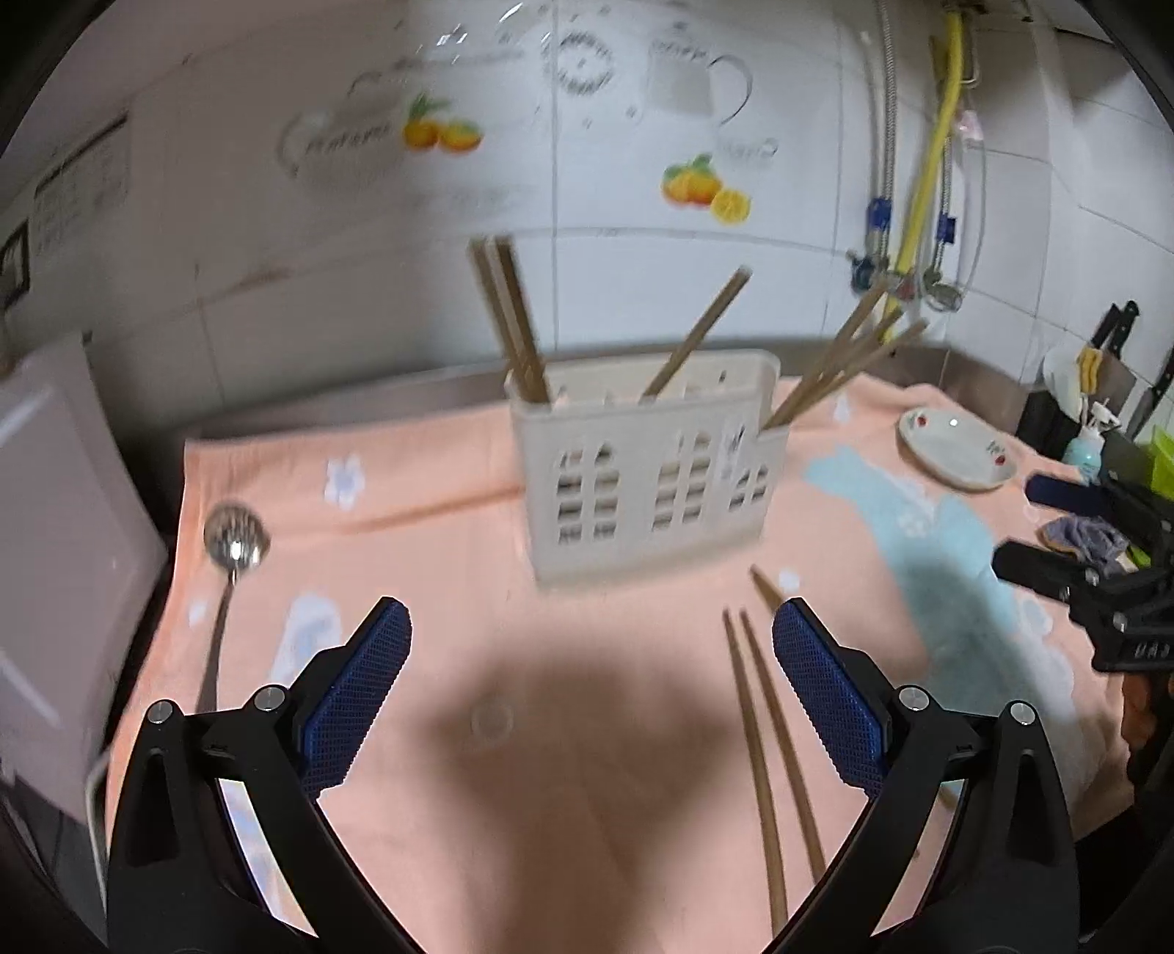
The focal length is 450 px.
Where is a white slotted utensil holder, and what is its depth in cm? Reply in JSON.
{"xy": [629, 481], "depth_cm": 26.8}
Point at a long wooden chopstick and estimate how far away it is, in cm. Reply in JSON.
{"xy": [784, 740], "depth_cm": 20.8}
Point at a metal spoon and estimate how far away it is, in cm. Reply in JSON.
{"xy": [234, 534], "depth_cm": 30.0}
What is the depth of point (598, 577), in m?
0.31
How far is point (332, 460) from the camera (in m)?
0.35
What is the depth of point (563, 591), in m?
0.31
